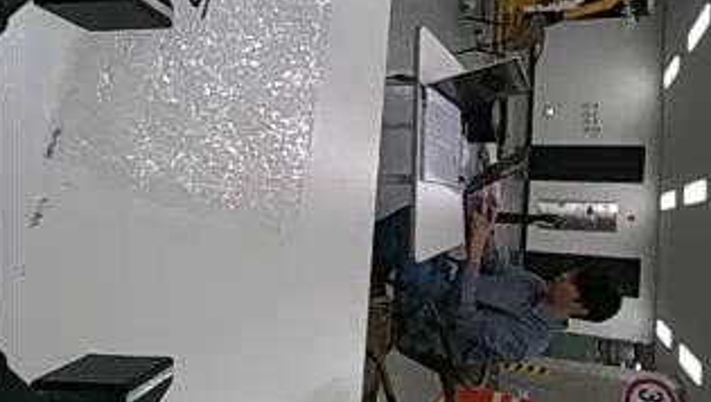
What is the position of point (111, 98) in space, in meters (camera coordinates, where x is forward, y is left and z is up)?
(0.292, 0.138, 0.059)

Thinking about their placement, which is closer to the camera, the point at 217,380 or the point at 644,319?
the point at 217,380

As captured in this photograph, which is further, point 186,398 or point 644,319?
point 644,319

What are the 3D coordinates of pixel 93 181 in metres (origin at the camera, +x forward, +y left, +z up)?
(0.295, 0.149, 0.011)

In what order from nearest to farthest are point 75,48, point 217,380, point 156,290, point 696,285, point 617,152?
point 75,48 < point 156,290 < point 217,380 < point 696,285 < point 617,152

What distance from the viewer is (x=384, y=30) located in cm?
68.4

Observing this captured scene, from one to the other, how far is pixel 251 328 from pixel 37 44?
271mm

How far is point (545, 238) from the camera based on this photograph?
24.402 ft

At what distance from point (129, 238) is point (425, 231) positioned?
1.00 meters

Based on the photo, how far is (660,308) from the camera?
6.87 m

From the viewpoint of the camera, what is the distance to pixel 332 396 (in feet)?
1.94

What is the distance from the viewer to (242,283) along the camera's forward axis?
16.73 inches

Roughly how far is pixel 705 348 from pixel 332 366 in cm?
595.1

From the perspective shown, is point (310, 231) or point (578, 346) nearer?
point (310, 231)

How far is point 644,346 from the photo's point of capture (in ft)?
22.87

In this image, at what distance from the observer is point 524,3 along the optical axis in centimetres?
601.9

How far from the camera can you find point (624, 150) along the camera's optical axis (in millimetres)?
6958

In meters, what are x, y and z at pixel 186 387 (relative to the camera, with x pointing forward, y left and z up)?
(0.371, 0.122, -0.135)

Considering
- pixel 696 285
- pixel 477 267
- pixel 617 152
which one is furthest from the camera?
pixel 617 152

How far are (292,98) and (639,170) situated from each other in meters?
7.75

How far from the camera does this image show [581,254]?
7.25 meters

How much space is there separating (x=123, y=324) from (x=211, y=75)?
0.565 ft

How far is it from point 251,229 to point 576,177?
25.099 feet
